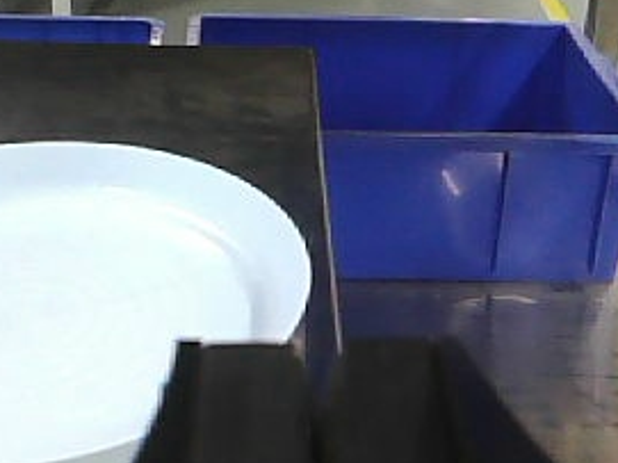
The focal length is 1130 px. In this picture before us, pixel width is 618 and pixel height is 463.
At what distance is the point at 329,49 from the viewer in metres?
1.320

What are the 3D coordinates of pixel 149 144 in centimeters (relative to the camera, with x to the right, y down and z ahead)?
(-7.0, -3.8, 49.2)

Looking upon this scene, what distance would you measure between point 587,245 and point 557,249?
0.103 feet

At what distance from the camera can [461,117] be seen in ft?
4.459

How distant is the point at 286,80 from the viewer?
55.8 cm

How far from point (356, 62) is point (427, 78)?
0.087m

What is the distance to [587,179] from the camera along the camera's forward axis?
116.4 centimetres

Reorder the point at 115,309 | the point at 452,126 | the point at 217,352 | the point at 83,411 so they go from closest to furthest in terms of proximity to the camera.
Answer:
the point at 217,352
the point at 83,411
the point at 115,309
the point at 452,126

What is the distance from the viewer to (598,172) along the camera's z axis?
1.161 metres

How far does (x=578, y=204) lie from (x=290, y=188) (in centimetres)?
78.4

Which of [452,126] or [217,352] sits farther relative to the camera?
[452,126]

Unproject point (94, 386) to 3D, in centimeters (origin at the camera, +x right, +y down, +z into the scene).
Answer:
(-6.3, 4.5, 34.0)

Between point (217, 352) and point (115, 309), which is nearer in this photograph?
point (217, 352)

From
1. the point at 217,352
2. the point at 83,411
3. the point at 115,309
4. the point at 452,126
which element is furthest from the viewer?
the point at 452,126

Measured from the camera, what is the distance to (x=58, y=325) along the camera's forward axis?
367 millimetres

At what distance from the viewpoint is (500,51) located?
132.1 centimetres

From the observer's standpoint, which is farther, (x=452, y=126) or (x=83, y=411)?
(x=452, y=126)

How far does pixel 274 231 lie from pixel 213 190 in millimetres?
41

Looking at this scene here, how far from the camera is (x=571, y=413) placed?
105.6cm

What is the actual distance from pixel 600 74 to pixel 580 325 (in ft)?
0.906

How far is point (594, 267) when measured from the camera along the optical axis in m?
1.230

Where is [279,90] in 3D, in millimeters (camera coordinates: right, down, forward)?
(-14, -69, 546)

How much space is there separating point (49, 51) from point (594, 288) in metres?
0.798
